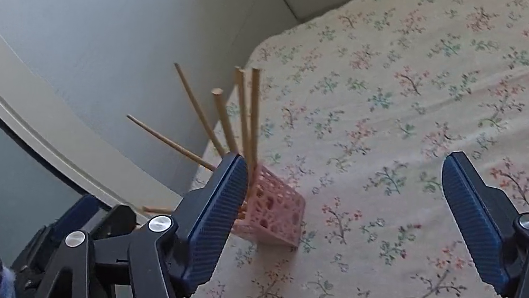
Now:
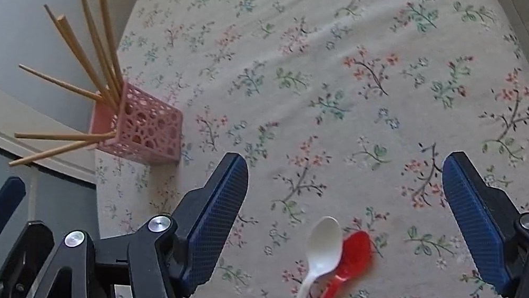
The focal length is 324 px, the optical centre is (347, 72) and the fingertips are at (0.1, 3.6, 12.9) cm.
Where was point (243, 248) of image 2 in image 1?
out of view
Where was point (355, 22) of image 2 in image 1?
[500, 134]
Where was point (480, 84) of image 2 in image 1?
out of view
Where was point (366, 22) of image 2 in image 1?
[511, 135]
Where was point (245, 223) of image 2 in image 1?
out of view
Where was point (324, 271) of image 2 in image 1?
out of view
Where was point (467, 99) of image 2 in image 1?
out of view
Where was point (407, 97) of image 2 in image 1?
out of view
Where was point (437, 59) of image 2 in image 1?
out of view
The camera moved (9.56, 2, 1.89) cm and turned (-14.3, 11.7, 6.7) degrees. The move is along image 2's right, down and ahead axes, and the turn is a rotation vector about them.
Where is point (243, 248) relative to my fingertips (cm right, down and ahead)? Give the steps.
Match in image 1: out of view, so can't triangulate
Depth ≈ 28.2 cm
Right of the camera ≈ -10.5 cm
Down from the camera ≈ 17.8 cm
From the fingertips = (right, down, depth) - fingertips = (-10.5, 17.8, 28.2) - (0.1, 3.6, 12.9) = (-10.6, 14.2, 15.3) cm
Is that point where the fingertips would close? no
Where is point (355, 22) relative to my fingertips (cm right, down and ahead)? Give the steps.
Match in image 1: (500, 134)
Lens distortion: too large to triangulate
Depth ≈ 34.6 cm
Right of the camera = (x - centre x) · depth / focal length = (355 - 347) · 34.6 / 324 = 0.9 cm
Down from the camera = (y - centre y) · depth / focal length = (22 - 72) · 34.6 / 324 = -5.3 cm
From the fingertips = (right, down, depth) - fingertips = (0.9, -5.3, 34.6) - (0.1, 3.6, 12.9) = (0.8, -8.9, 21.7) cm
Is that point where the fingertips would close? no
